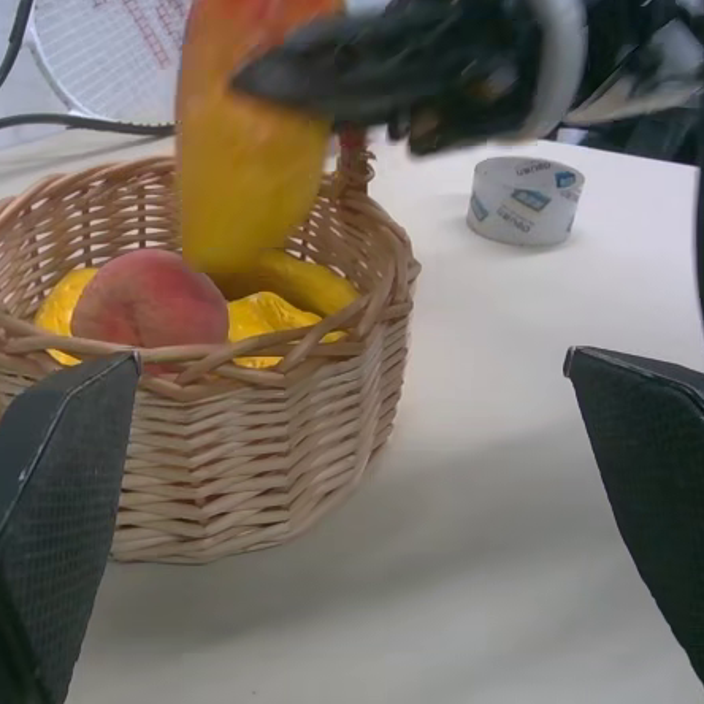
the tape roll width, estimated: 83 mm.
nearer to lens (the tape roll / the basket): The basket.
the peach at (145, 300) depth value: 242 mm.
